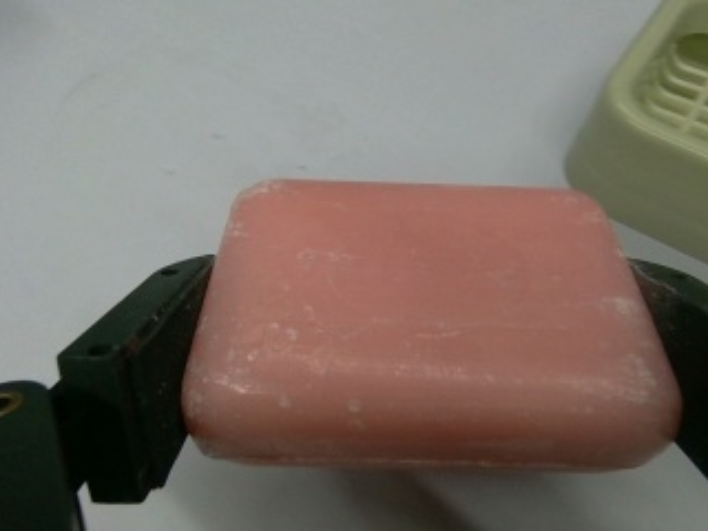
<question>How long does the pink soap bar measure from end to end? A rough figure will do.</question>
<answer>7 cm end to end.</answer>
